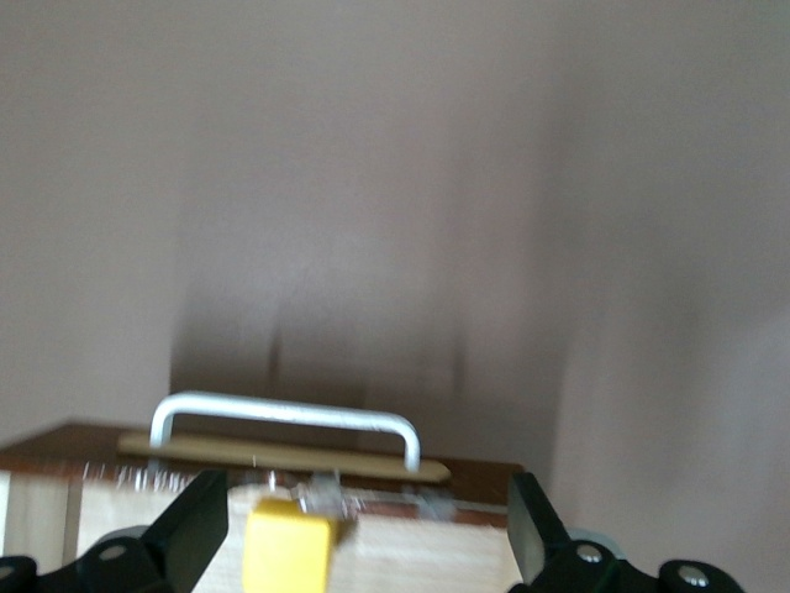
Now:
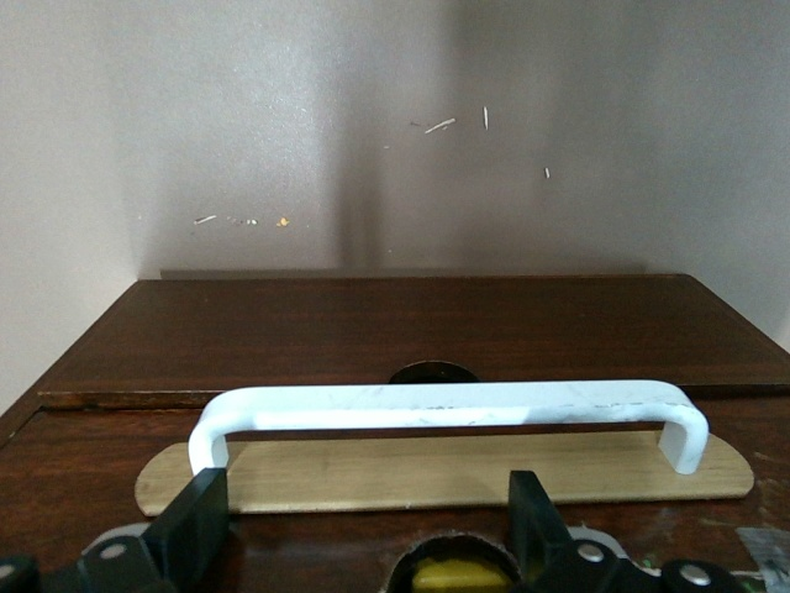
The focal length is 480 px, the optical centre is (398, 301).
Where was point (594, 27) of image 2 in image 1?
hidden
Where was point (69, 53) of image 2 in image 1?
[134, 413]
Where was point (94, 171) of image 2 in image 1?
hidden
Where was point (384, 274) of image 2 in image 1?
hidden
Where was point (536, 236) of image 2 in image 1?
hidden
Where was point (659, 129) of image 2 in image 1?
hidden
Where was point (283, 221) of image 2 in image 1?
hidden
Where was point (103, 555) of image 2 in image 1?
on the gripper
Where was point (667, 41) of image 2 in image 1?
[448, 440]
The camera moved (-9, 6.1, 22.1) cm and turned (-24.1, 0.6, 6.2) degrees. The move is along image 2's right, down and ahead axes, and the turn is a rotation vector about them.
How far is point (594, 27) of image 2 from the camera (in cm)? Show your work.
Same point in image 1: hidden, so can't triangulate
Depth by eye ~ 23.3 cm
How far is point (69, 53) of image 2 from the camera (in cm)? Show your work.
Same point in image 1: (134, 413)
Lens distortion: small
Without the rotation = (134, 413) rotated by (24.1, -0.6, -6.2) degrees = (135, 236)
Shift in y = 236 - 53 = 183 px
Pixels from centre = 236 - 301 = -65 px
Depth = (focal length * move down - pixels from centre * move ahead) / shift = (480 * 6.1 - (-65) * 22.1) / 183 = (2928 - (-1436.5)) / 183 = 4364.5 / 183 = 23.8 cm
